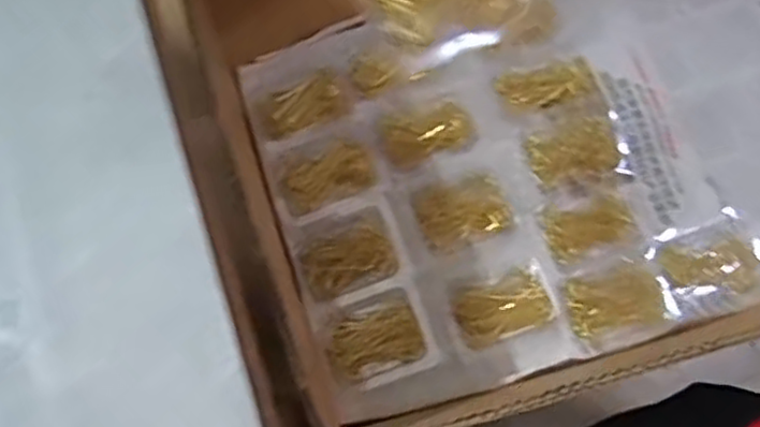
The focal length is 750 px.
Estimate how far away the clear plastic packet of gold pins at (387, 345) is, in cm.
58.4
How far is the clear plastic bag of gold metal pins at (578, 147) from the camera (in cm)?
63.6
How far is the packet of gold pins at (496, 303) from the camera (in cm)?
58.0
